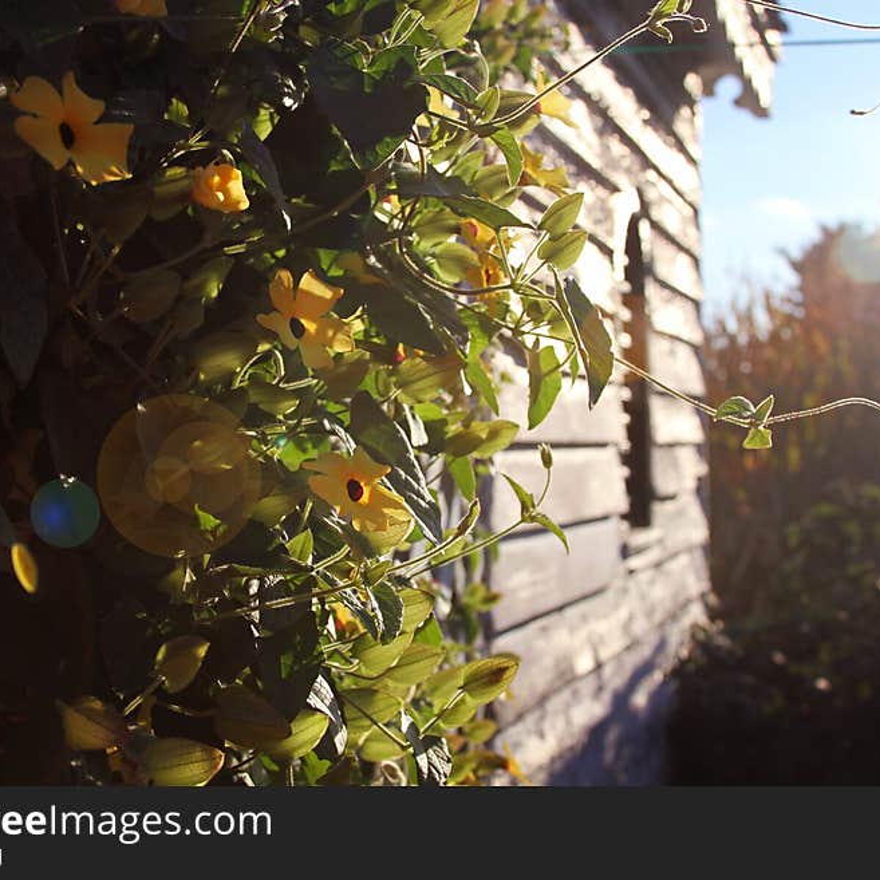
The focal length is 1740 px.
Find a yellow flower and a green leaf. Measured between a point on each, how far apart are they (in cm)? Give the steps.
Yellow flower: at (71, 130), depth ≈ 51.6 cm
Green leaf: at (398, 461), depth ≈ 62.2 cm
Offset across the image ≈ 13.8 cm
Depth offset = 62.2 - 51.6 = 10.6 cm
Total distance = √(offset across the image² + depth offset²) = √(13.8² + 10.6²) = 17.4 cm
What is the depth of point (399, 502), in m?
0.597
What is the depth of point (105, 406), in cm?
57.4
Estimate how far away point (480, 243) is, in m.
0.703
